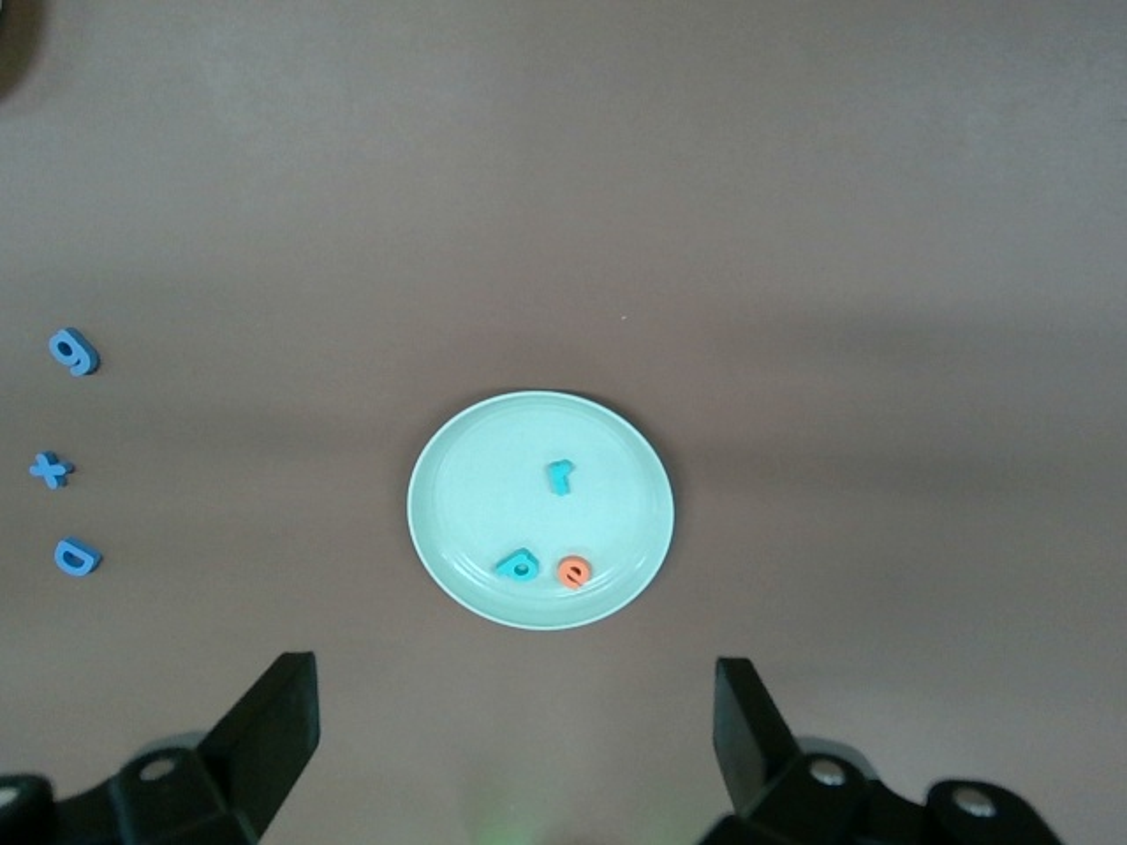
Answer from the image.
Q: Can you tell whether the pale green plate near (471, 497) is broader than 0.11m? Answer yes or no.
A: yes
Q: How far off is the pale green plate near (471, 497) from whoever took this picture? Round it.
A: 53cm
